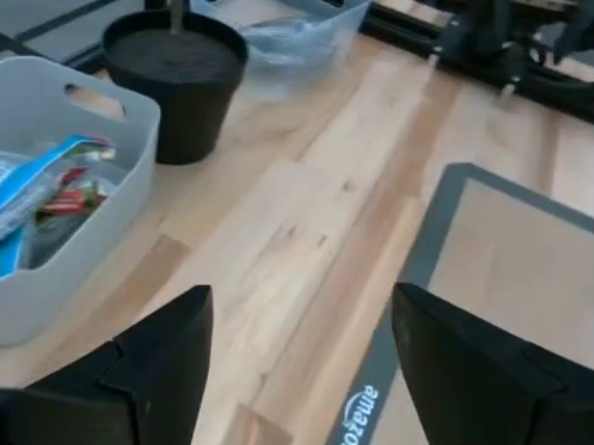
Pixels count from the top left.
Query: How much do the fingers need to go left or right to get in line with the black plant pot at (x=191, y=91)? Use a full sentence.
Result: The TCP must translate sideways to align with the black plant pot at (x=191, y=91), by 2.7 inches to the left.
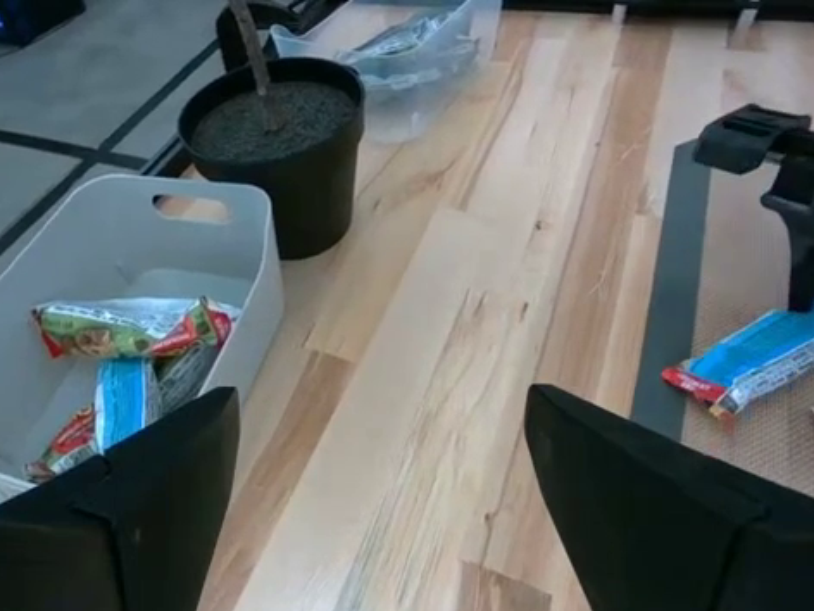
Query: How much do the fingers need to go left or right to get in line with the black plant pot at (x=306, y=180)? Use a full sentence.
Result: The TCP must translate sideways to align with the black plant pot at (x=306, y=180), by 1.1 inches to the left.
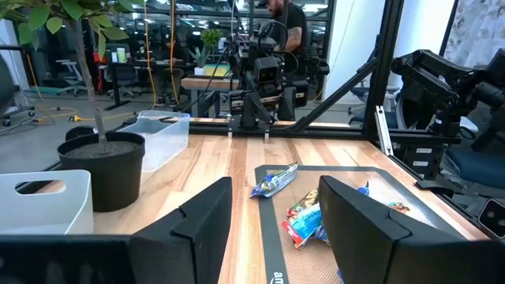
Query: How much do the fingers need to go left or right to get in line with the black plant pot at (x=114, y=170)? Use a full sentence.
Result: The TCP must translate sideways to align with the black plant pot at (x=114, y=170), by 8.4 inches to the left.
